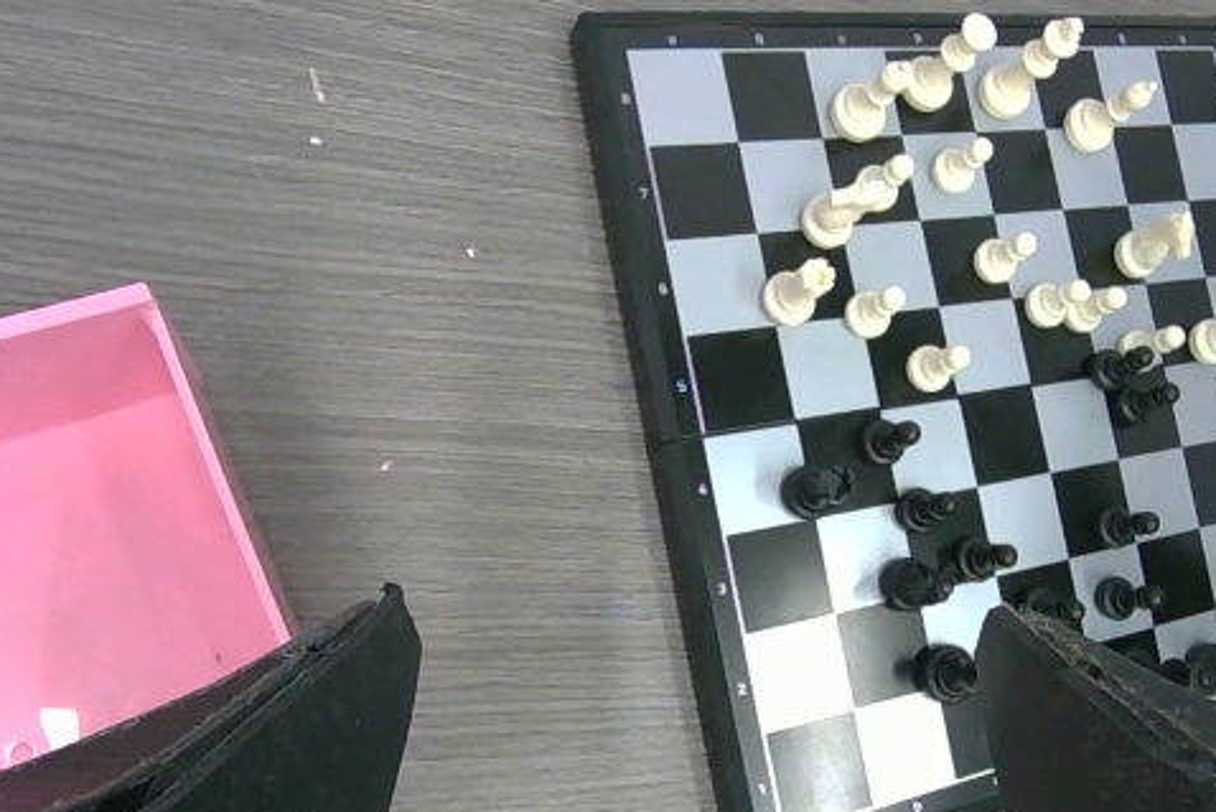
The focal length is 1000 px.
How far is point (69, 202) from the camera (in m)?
0.28
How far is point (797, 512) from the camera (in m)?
0.32
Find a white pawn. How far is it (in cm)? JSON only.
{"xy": [1092, 120], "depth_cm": 37.3}
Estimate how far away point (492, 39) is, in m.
0.32
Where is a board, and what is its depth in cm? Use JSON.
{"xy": [838, 764], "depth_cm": 31.8}
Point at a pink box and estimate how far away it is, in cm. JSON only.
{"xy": [92, 581], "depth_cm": 26.6}
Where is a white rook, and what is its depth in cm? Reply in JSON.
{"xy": [929, 90], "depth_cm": 35.1}
